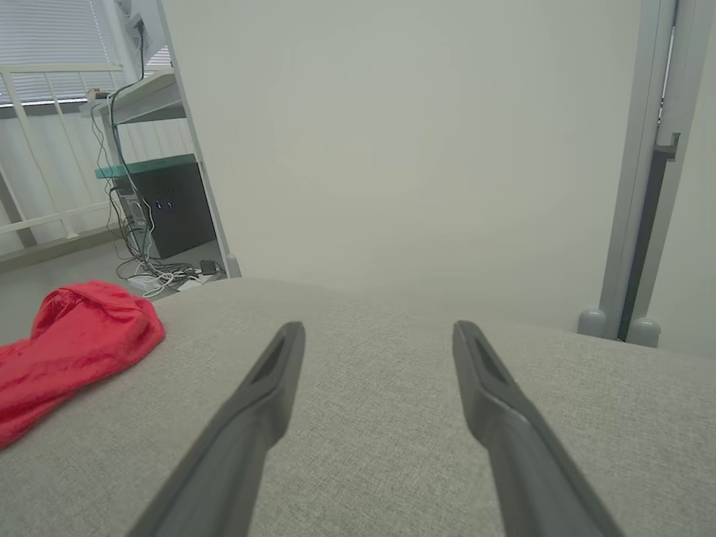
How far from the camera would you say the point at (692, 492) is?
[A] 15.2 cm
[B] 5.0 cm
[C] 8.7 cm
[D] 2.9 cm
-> A
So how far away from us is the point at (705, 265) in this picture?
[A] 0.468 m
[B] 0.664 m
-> A
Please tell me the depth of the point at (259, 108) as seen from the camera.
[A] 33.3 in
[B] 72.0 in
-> A
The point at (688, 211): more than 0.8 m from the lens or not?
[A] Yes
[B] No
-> B
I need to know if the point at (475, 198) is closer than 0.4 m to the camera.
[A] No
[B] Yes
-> A
